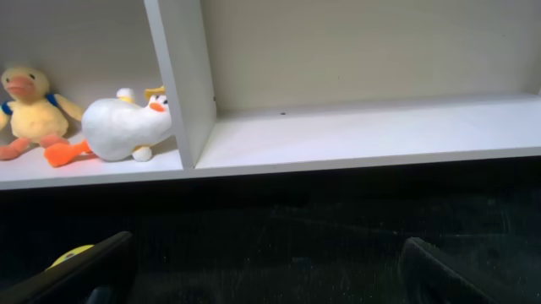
Prompt: How far is the white divider at x=175, y=17 beyond where the jaws currently end, along the gripper axis?
A: 16 cm
B: 24 cm
Response: B

Prompt: How far is the yellow plush duck at x=32, y=110 beyond where the jaws currently end, along the gripper axis?
A: 56 cm
B: 28 cm
C: 14 cm
D: 7 cm
Response: B

Prompt: How should I move, left or right, to get my gripper in line with the yellow plush duck at x=32, y=110?
A: left
B: right
Response: A

Prompt: how far should the hand go to the side and up or down to be in front of the white divider at x=175, y=17
A: right 10 cm and down 6 cm
B: right 10 cm and up 6 cm
C: left 10 cm and down 6 cm
D: left 10 cm and up 6 cm
Response: D

